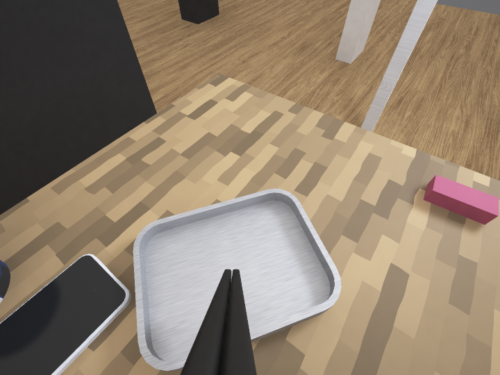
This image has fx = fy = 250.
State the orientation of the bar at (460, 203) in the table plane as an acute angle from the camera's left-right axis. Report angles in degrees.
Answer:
32
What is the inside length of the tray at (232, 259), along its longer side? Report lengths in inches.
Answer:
6.1
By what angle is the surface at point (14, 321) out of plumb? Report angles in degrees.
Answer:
90
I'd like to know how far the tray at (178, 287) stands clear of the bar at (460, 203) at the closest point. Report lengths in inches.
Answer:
5.6
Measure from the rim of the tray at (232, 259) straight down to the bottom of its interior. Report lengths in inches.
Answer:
0.6
